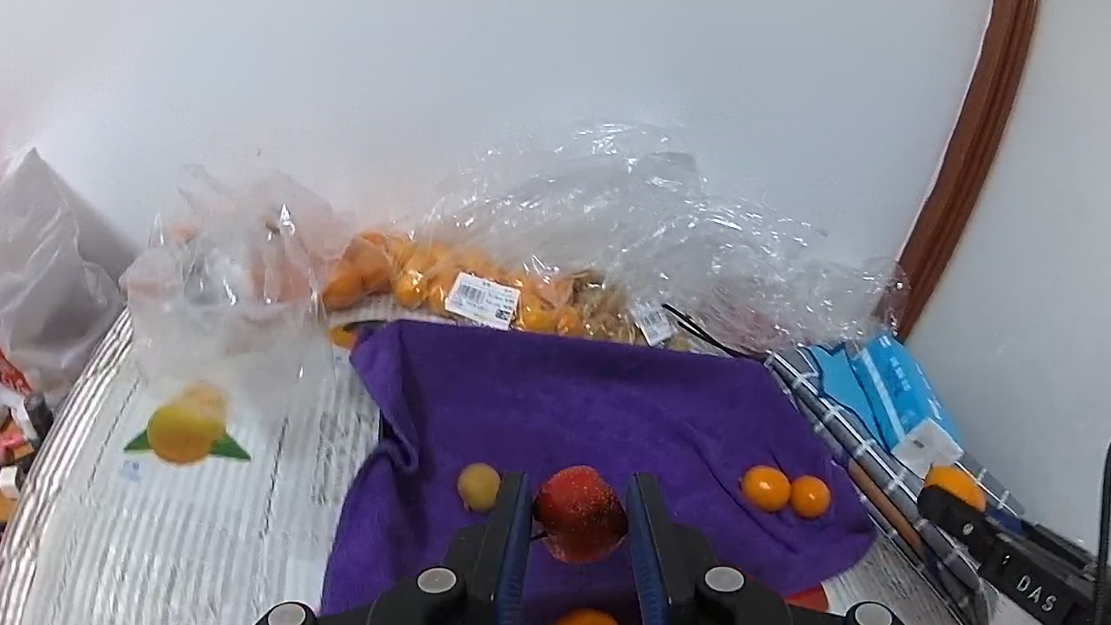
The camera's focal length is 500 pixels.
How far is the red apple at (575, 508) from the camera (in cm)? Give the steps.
Physical size ≈ 2.4 cm
Endpoints: (557, 472), (600, 557)
Size in the image = √((600 - 557)² + (557 - 472)²) = 95 px
Depth = focal length · physical size / size in the image = 500 · 2.4 / 95 = 12.6 cm
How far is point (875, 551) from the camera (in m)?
0.337
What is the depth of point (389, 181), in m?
0.427
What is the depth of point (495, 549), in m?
0.086
